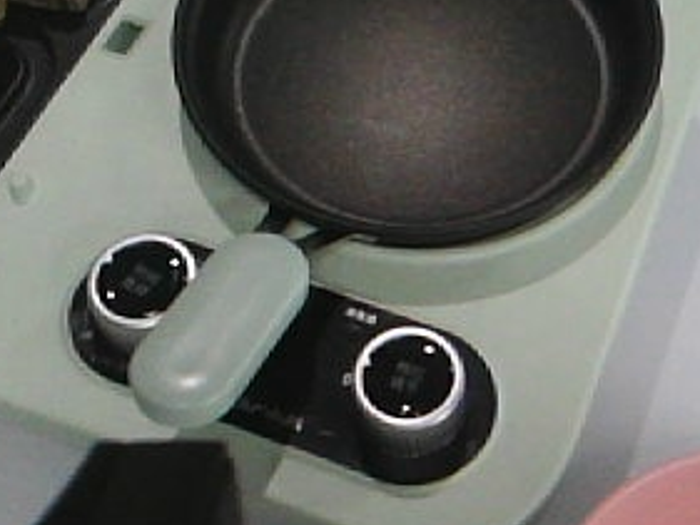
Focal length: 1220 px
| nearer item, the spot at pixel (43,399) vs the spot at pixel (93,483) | the spot at pixel (93,483) |
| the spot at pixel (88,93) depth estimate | 0.42 metres |
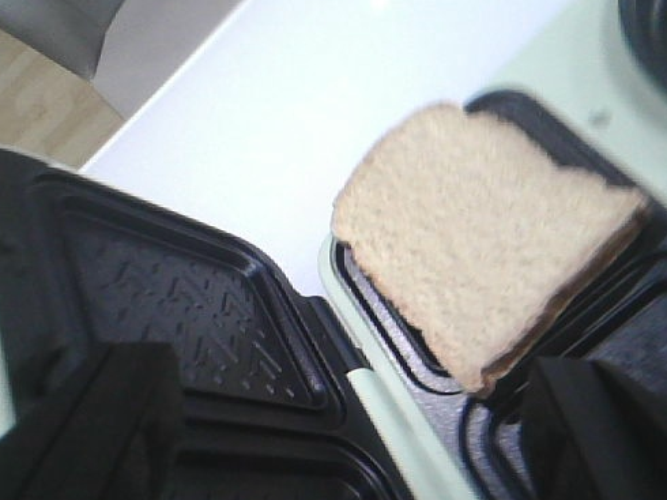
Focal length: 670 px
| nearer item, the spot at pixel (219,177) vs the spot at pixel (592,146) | the spot at pixel (592,146) |
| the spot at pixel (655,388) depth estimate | 0.26 metres |
